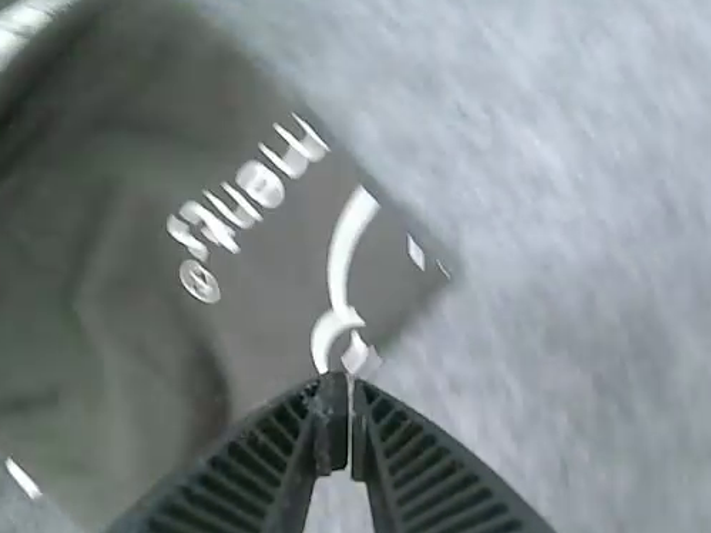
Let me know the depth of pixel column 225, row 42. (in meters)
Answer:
about 0.234 meters
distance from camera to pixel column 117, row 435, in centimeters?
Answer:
about 23.4 centimeters
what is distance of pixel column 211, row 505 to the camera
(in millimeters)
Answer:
about 94 millimeters
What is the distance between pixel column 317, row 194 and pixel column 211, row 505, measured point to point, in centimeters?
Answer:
about 15.8 centimeters
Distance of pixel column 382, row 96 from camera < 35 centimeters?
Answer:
yes
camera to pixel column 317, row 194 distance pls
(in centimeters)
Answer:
about 23.9 centimeters
